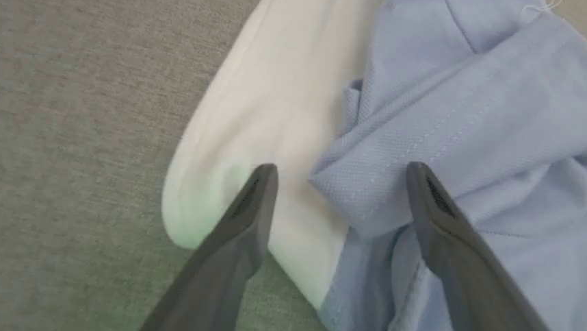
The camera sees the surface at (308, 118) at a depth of 12 cm.
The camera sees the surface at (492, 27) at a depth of 14 cm.
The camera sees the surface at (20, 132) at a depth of 11 cm.
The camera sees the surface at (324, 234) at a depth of 11 cm.
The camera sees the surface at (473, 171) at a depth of 10 cm.
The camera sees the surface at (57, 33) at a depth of 12 cm.
